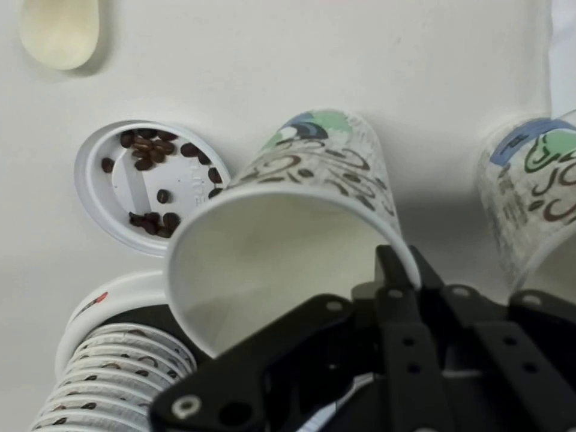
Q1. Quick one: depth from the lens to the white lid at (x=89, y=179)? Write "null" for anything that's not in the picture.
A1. approximately 27.2 centimeters

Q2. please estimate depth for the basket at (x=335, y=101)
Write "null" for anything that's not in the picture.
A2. null

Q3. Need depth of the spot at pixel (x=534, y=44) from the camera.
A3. approximately 21.1 centimeters

